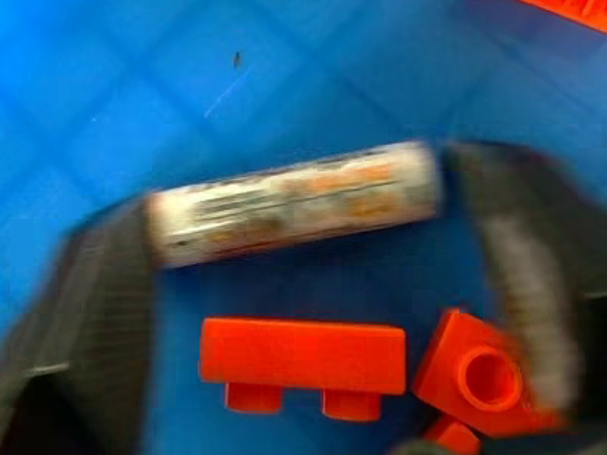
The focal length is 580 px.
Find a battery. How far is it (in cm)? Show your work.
Position in the image: (293, 204)
Edges: (286, 167), (302, 243)
Span in pixels = sqrt((302 - 286)**2 + (243 - 167)**2) = 78 px
True span ~ 1.4 cm
Depth = focal length * true span / span in pixels = 580 * 1.4 / 78 = 10.4 cm
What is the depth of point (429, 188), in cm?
10.2
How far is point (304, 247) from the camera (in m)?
0.111
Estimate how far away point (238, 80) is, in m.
0.123
